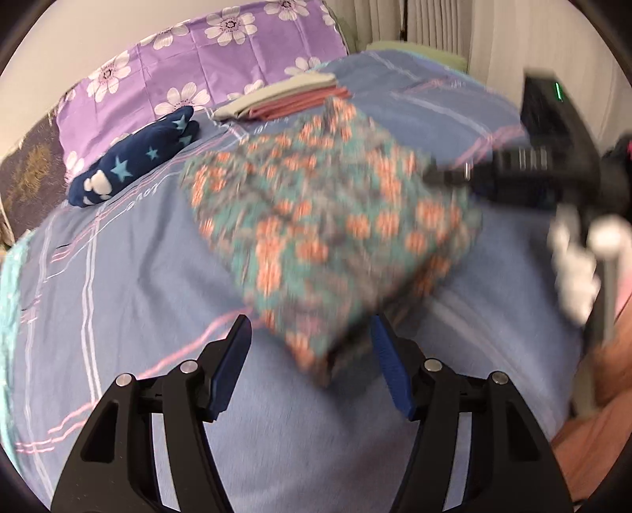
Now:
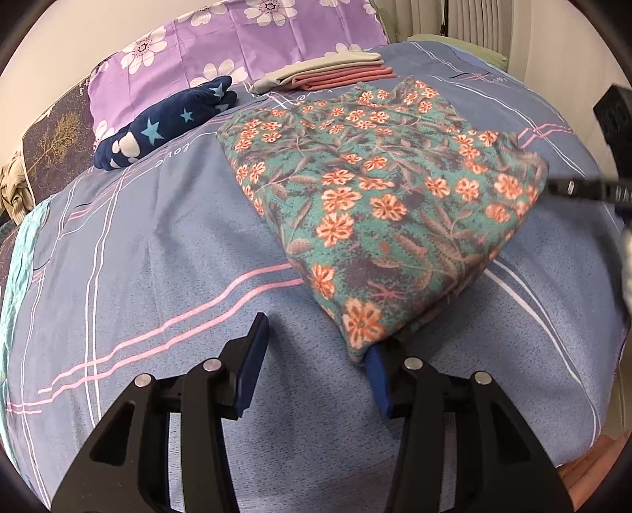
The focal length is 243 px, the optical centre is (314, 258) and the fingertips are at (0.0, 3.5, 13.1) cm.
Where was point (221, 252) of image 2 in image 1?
[197, 299]
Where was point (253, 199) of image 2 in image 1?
[213, 252]
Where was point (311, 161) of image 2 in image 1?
[248, 213]
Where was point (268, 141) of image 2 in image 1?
[214, 192]
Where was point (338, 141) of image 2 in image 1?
[274, 186]
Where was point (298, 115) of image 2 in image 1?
[243, 157]
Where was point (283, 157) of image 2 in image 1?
[226, 211]
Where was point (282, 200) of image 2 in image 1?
[230, 256]
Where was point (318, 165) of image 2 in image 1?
[254, 216]
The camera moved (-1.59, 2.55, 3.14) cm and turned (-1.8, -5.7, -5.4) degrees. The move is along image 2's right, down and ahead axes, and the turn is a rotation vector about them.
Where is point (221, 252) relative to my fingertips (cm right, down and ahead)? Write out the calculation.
Same point in image 1: (197, 299)
Lens distortion: too large to triangulate
Depth by eye ~ 16.9 cm
Right of the camera ~ -6.7 cm
Down from the camera ~ -0.4 cm
Offset = (right, down, depth) - fingertips = (-6.7, -0.4, 16.9) - (0.0, 3.5, 13.1) = (-6.7, -3.9, 3.8) cm
Is that point where the fingertips would close? no
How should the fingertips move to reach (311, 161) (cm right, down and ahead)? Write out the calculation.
Same point in image 1: (248, 213)
Lens distortion: too large to triangulate
Depth by eye ~ 15.7 cm
Right of the camera ~ -0.2 cm
Down from the camera ~ -6.6 cm
Offset = (right, down, depth) - fingertips = (-0.2, -6.6, 15.7) - (0.0, 3.5, 13.1) = (-0.2, -10.1, 2.6) cm
Is that point where the fingertips would close? no
